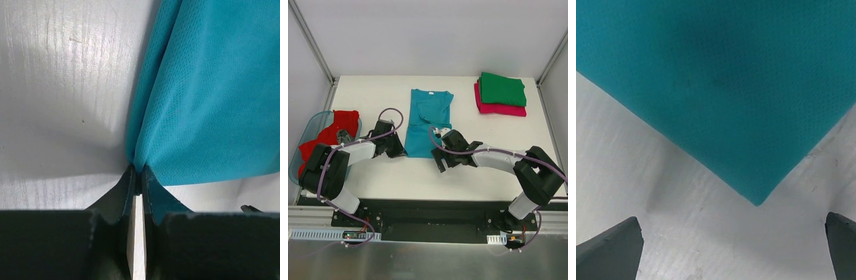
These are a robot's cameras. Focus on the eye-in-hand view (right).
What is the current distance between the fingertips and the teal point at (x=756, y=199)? 1.6 cm
